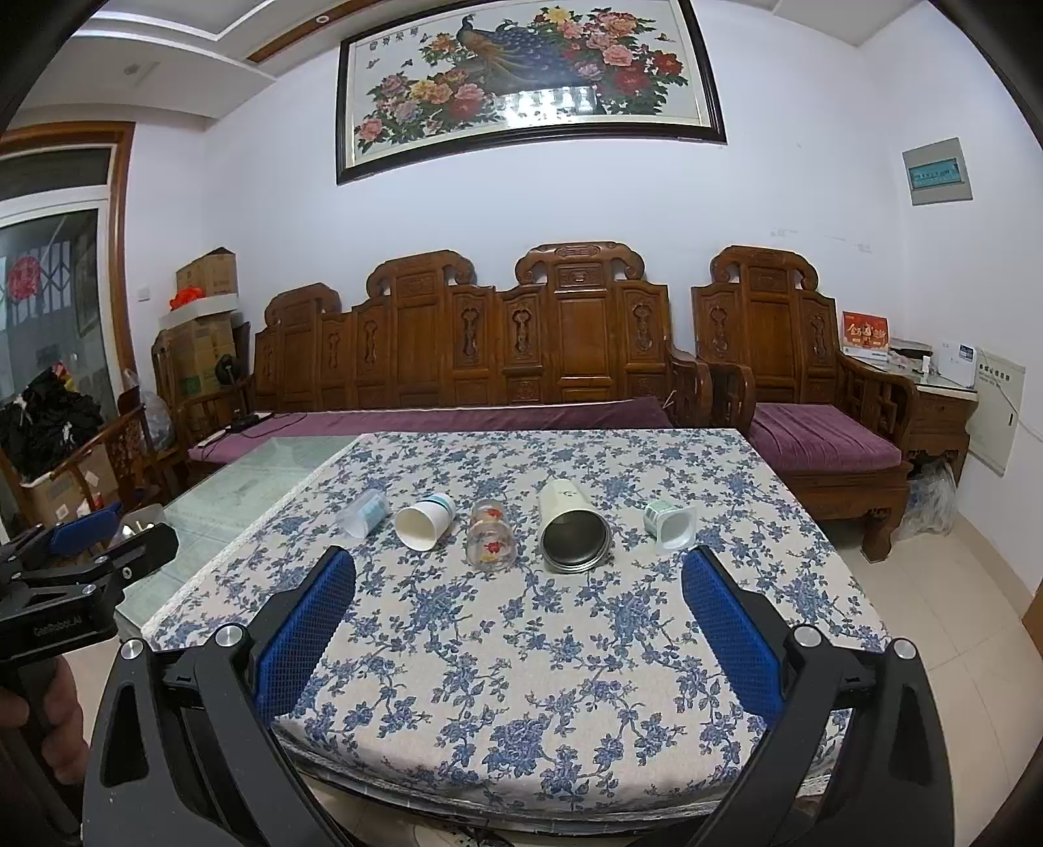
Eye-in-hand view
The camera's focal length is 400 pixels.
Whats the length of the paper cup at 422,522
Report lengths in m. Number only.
0.095
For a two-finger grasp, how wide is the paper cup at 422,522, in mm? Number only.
62
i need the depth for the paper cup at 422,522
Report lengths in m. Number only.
0.548
